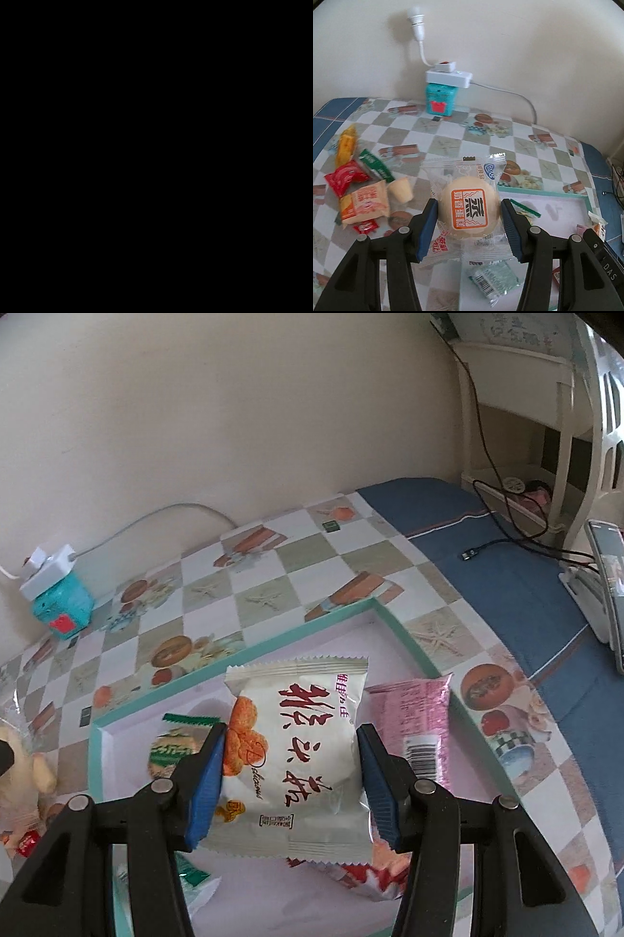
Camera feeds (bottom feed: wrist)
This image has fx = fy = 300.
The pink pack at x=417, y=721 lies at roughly sixteen centimetres from the camera.
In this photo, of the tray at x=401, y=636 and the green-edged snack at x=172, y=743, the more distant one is the tray.
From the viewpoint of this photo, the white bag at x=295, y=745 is ten centimetres away.
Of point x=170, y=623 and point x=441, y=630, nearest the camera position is point x=441, y=630.
